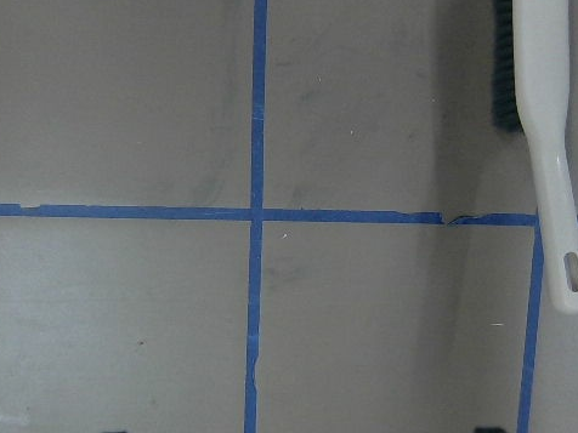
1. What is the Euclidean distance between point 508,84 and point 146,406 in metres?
Roughly 0.40 meters.
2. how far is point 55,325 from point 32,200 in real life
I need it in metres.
Roughly 0.10 meters.
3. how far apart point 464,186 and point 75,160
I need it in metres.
Roughly 0.32 meters.
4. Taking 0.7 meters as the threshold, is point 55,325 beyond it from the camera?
No.
